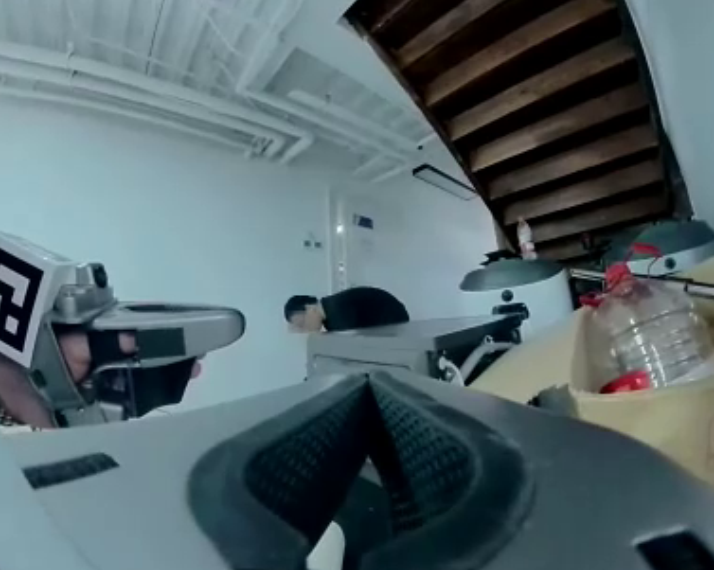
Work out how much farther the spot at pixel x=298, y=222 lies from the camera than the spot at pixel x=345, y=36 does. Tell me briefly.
125 centimetres more distance.

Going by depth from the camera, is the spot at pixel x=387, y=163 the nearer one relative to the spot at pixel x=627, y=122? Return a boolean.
false

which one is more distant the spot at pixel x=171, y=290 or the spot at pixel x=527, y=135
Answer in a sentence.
The more distant is the spot at pixel x=171, y=290.

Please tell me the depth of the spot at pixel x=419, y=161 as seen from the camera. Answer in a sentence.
It's 262 centimetres away.

